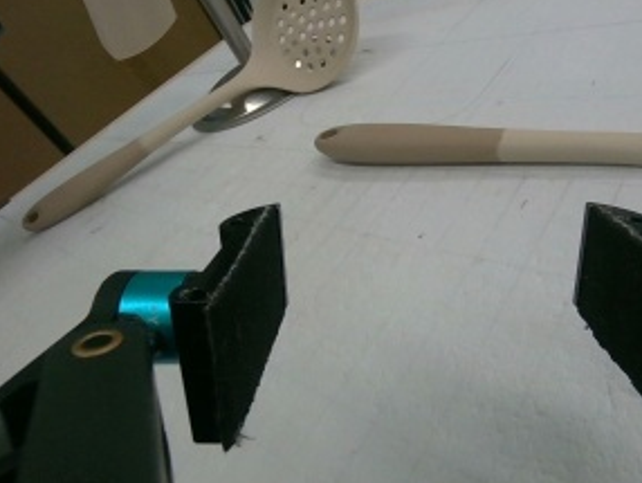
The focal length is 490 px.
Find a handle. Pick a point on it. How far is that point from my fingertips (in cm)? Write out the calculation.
Where the fingertips would meet: pixel (421, 247), depth ≈ 11.2 cm
Handle: pixel (86, 187), depth ≈ 38.7 cm
Forward = object depth - fingertip depth = 38.7 - 11.2 = 27.5 cm
Right of the fingertips ≈ -24.5 cm
Down from the fingertips ≈ -3.1 cm
Distance = √(forward² + right² + down²) = √(27.5² + (-24.5)² + (-3.1)²) = 37.0 cm
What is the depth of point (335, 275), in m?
0.21
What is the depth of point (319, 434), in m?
0.16
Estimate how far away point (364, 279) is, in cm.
20.3
